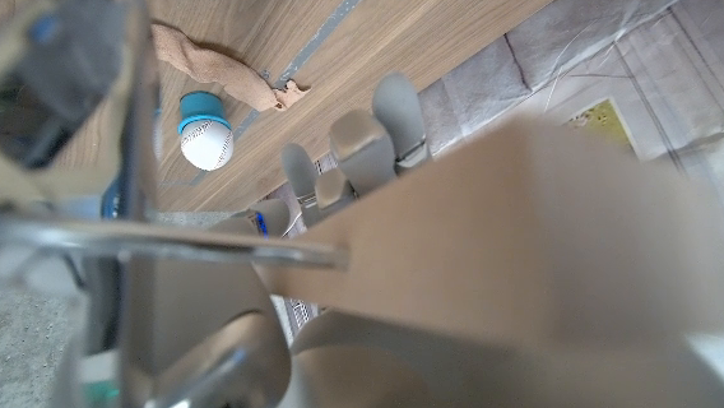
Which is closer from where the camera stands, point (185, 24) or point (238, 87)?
point (185, 24)

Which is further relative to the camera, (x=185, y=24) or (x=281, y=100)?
(x=281, y=100)

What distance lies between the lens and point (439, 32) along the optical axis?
0.451 metres

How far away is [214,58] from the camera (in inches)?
13.71

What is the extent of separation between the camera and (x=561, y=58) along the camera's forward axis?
0.444m

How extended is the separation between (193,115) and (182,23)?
116 mm

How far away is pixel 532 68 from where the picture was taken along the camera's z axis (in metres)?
0.468

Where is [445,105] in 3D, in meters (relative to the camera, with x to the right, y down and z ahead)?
(0.157, -0.172, 0.565)

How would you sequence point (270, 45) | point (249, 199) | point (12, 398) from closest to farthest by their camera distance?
1. point (270, 45)
2. point (12, 398)
3. point (249, 199)

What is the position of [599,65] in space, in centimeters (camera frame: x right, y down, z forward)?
(31.6, -16.9, 41.1)

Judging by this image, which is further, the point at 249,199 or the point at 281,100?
the point at 249,199

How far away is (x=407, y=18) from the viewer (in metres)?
0.406

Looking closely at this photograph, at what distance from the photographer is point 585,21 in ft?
1.415

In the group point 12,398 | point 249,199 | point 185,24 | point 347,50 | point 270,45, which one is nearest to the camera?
point 185,24

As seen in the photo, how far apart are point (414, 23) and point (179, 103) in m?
0.365

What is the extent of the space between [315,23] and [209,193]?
57.9 cm

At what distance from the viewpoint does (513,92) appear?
48.5 cm

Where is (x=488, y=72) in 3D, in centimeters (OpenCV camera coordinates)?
(21.6, -20.7, 51.4)

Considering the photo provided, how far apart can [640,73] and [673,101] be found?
49 mm

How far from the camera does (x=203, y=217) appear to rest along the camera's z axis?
904mm

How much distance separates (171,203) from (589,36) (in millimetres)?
939

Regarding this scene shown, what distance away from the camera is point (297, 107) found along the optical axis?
522 millimetres

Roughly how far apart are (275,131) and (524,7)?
1.492ft
